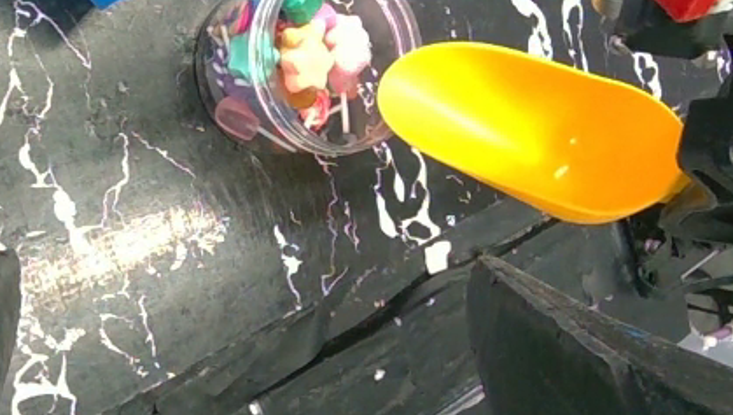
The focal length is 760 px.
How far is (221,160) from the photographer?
1.149ft

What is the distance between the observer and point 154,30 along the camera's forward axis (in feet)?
1.074

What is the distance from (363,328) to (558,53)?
0.726 feet

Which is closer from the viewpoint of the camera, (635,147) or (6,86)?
(6,86)

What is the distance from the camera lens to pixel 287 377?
385 millimetres

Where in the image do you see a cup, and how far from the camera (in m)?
(280,77), 0.315 m

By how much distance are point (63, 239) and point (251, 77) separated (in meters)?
0.104

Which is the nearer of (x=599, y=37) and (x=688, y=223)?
(x=688, y=223)

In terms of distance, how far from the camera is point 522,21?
1.567ft

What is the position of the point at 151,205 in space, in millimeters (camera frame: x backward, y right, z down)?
(-329, -97, -1)

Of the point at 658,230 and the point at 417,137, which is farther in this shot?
the point at 658,230

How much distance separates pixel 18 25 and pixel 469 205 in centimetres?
26.9

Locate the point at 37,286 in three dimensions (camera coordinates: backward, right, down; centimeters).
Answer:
(-29.8, -13.6, 3.3)

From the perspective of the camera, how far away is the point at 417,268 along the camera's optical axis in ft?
1.420

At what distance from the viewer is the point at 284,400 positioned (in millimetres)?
381

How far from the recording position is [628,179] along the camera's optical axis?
1.044 feet

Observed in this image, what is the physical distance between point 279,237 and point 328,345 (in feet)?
0.221

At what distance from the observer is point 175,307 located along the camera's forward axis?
13.33 inches
